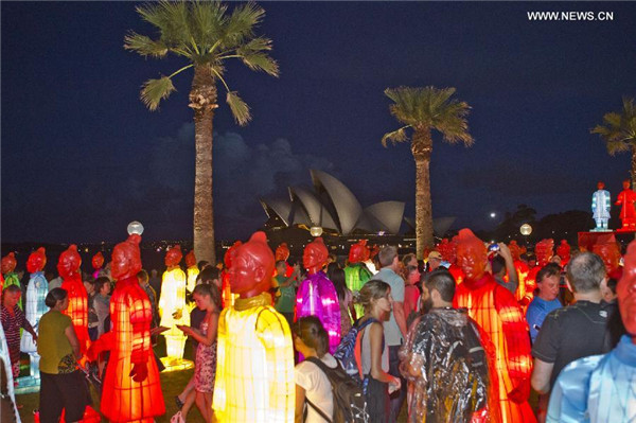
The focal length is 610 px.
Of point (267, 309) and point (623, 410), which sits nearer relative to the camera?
point (623, 410)

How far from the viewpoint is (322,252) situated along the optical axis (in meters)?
7.38

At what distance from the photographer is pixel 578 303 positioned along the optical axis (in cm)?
379

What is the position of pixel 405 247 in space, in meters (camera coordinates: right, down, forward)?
(6.05, 2.49, 42.09)

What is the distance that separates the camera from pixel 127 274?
5.88 m

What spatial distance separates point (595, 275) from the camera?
380 cm

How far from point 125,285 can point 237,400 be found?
2863 millimetres

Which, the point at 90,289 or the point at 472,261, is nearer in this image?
the point at 472,261

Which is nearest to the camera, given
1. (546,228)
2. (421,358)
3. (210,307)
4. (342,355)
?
(421,358)

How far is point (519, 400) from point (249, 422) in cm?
245

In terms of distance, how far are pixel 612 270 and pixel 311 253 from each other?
3450 mm

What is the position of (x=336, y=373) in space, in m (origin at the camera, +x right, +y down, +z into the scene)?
(0.13, 1.12, 4.18)

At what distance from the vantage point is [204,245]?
1623 cm

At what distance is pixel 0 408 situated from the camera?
8.17 feet

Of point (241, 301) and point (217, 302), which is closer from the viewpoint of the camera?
point (241, 301)

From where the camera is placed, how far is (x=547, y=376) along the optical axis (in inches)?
145

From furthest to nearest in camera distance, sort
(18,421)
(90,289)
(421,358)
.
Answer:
1. (90,289)
2. (421,358)
3. (18,421)

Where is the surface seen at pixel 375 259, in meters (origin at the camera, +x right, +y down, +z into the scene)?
(1.28, 1.06, 13.48)

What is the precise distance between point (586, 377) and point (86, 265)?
60104 millimetres

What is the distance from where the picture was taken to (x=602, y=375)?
2.21 m

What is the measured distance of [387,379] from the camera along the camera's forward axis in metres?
4.76

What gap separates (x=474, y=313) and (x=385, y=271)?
159 cm

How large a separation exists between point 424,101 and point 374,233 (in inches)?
1054
